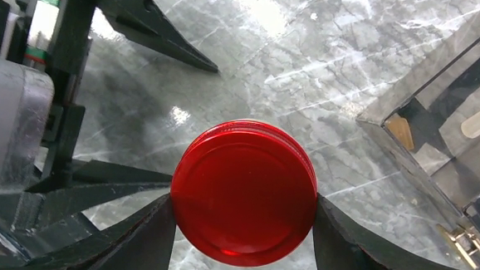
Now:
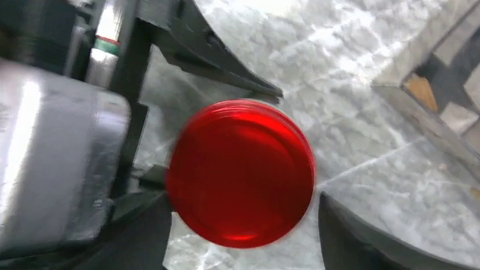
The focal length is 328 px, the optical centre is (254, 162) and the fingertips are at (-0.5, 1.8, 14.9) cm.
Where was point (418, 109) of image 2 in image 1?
[395, 146]
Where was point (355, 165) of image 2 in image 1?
[333, 191]
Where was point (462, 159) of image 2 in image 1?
[431, 196]
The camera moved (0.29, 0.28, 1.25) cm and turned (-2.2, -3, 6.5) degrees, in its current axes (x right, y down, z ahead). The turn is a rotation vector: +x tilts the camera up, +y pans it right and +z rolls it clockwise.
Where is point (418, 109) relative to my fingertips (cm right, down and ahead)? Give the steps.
Same point in image 1: (395, 146)
Lens distortion: small
Without the rotation = (395, 146) rotated by (2.2, 3, -6.5) degrees = (413, 116)
Shift in y = 116 - 109 = 7 px, too small to triangulate
Depth by eye ≈ 19.4 cm
Right of the camera = (x - centre x) × depth / focal length = (418 - 254) × 19.4 / 328 = 9.7 cm
Down from the camera = (y - centre y) × depth / focal length = (109 - 162) × 19.4 / 328 = -3.1 cm
Offset = (right, down, depth) - fingertips = (9.7, -3.1, 19.4) - (-0.5, 1.8, 14.9) = (10.2, -4.9, 4.5) cm
If I closed now, would that point be between the fingertips? no
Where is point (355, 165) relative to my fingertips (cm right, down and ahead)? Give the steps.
Same point in image 1: (333, 191)
Lens distortion: small
Without the rotation = (333, 191) rotated by (2.2, 3, -6.5) degrees = (353, 168)
Shift in y = 168 - 165 = 3 px, too small to triangulate
Depth by eye ≈ 25.9 cm
Right of the camera = (x - centre x) × depth / focal length = (355 - 254) × 25.9 / 328 = 8.0 cm
Down from the camera = (y - centre y) × depth / focal length = (165 - 162) × 25.9 / 328 = 0.2 cm
Offset = (right, down, depth) - fingertips = (8.0, 0.2, 25.9) - (-0.5, 1.8, 14.9) = (8.5, -1.6, 11.0) cm
If I closed now, would that point be between the fingertips? no
